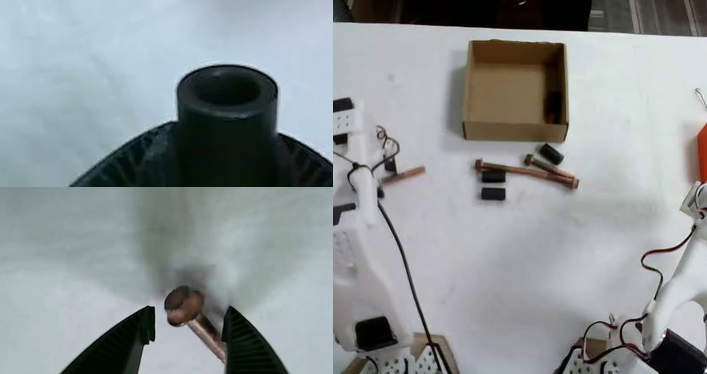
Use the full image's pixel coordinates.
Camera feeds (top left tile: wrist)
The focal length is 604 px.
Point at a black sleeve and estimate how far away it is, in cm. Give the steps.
Pixel: (226, 158)
Edge pixels: (177, 164), (279, 164)
Size in the image = 279 - 177 = 102 px
True size ~ 2.1 cm
Distance from the camera = focal length * true size / size in the image = 604 * 2.1 / 102 = 12.4 cm
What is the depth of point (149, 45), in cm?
19.3
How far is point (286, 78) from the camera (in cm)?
19.2
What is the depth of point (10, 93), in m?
0.193
